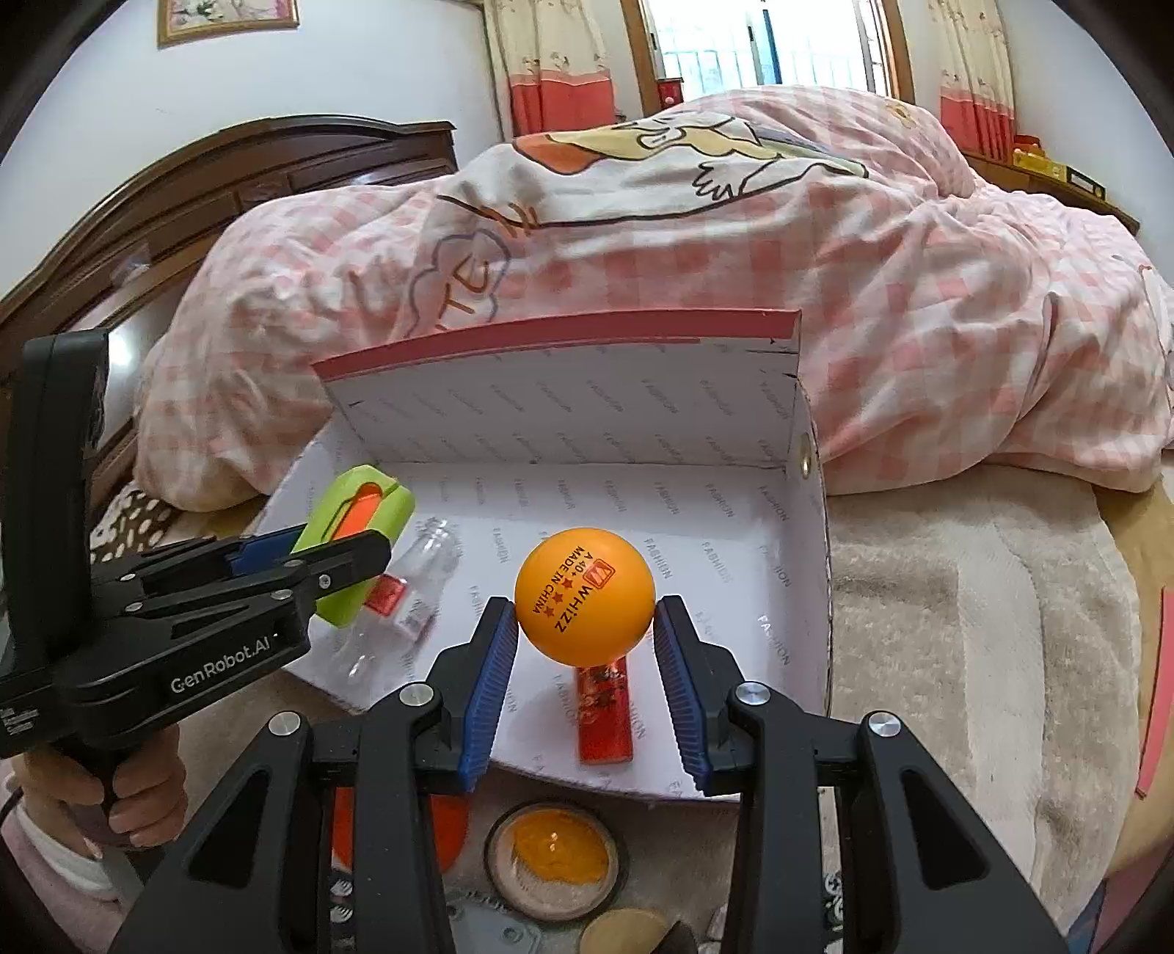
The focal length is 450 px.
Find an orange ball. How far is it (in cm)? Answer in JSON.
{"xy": [585, 594], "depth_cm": 10.8}
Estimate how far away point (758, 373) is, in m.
0.179
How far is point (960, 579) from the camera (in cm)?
16.2
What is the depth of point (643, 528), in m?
0.215
